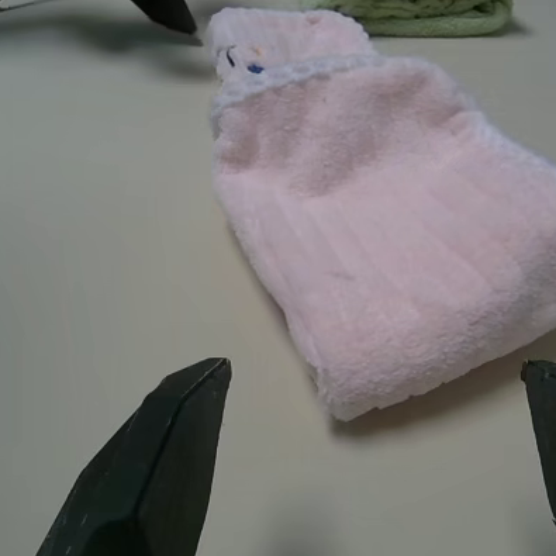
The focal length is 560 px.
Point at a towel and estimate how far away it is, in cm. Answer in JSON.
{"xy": [418, 247], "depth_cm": 21.0}
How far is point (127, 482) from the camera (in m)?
0.081
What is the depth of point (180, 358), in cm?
21.4
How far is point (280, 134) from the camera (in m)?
0.250
